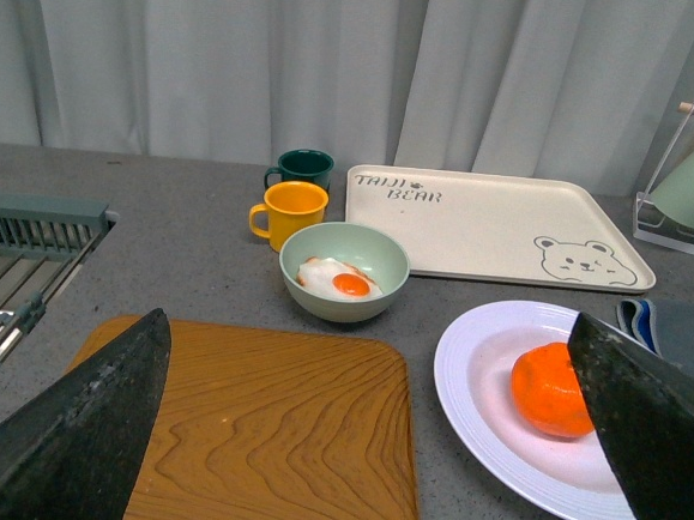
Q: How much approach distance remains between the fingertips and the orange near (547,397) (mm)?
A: 182 mm.
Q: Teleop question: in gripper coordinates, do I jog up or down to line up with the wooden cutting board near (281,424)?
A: Down.
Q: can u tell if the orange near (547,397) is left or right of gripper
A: Right.
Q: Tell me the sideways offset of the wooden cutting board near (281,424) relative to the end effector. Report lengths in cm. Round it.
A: Left by 4 cm.
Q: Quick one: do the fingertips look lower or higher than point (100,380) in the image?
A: Higher.
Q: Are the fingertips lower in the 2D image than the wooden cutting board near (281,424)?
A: No.
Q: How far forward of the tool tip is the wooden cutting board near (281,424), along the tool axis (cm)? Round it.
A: 17 cm.
